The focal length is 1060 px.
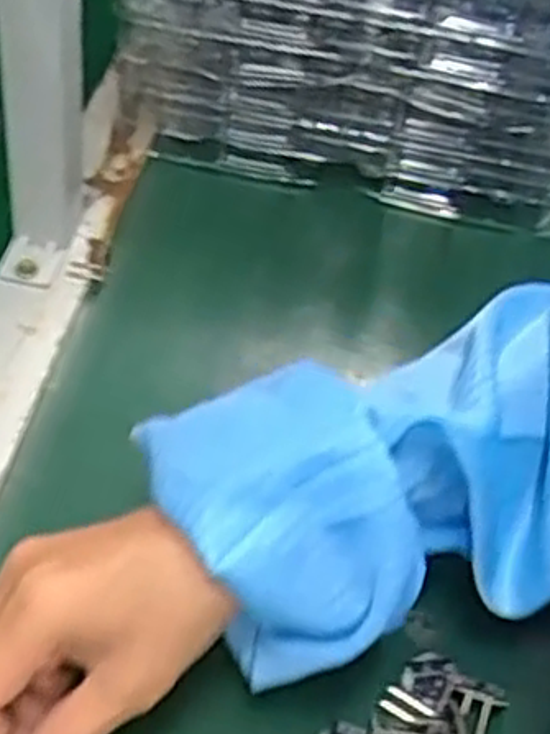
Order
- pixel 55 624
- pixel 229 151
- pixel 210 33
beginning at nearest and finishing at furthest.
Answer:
pixel 55 624
pixel 210 33
pixel 229 151

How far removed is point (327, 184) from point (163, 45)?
0.435 ft

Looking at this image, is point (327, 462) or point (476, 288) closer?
point (327, 462)

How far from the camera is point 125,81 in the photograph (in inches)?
24.93

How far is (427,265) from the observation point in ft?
2.21

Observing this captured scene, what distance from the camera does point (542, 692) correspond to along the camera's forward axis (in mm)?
475

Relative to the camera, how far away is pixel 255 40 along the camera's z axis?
57.3cm

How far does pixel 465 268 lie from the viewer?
2.195 ft

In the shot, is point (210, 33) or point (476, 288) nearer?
point (210, 33)

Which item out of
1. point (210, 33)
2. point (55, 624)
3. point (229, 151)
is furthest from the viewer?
point (229, 151)

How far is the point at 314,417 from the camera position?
1.309 feet

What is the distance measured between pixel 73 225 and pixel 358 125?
0.578ft

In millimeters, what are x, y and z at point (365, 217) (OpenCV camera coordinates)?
(57, -94, 659)

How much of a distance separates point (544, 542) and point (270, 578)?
0.398 ft

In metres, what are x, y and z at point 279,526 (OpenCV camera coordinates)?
(0.002, 0.056, 0.383)

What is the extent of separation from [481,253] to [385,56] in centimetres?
15.1

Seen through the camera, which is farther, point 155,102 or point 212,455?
point 155,102

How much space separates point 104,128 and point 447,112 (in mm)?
219

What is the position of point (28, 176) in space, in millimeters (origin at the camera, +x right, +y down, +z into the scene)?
(-131, -101, 558)

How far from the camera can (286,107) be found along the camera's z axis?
613mm

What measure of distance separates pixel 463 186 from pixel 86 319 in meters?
0.24

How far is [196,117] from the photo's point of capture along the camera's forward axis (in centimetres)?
63.1

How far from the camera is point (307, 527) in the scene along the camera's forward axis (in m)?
0.39
